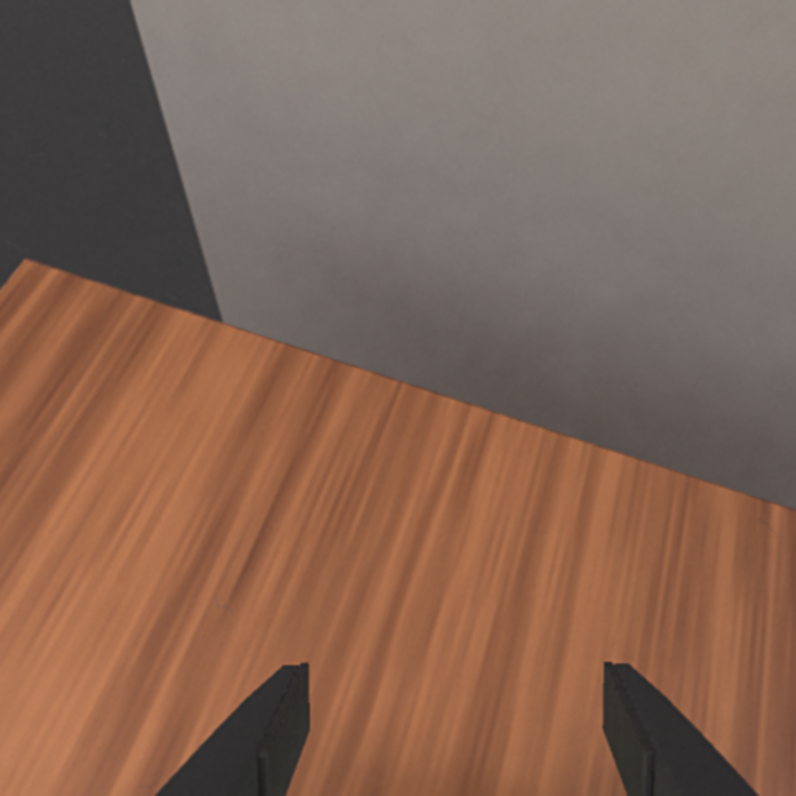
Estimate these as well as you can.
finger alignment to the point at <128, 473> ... 0.114 meters to the left / 0.019 meters up
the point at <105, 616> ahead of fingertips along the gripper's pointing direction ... 0.090 meters
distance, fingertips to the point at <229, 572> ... 0.128 meters
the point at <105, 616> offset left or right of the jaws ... 0.111 meters to the left
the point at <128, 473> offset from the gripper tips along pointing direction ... 0.117 meters
